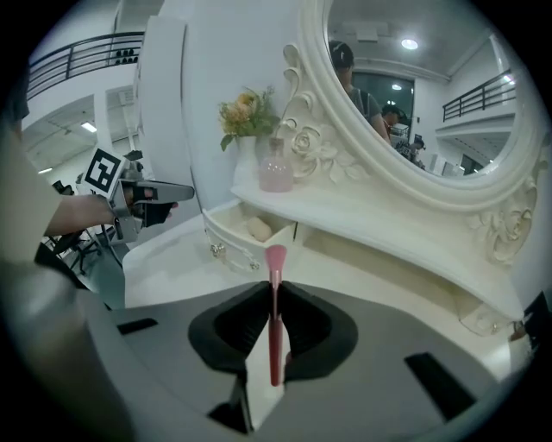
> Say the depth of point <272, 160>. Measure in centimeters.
around 24.6 centimeters
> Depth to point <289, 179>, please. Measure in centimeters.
around 25.7 centimeters
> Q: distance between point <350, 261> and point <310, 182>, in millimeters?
around 188 millimeters
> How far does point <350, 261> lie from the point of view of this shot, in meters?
around 0.228 meters
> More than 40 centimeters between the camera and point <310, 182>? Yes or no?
no
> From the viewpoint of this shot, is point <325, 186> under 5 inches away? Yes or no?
no
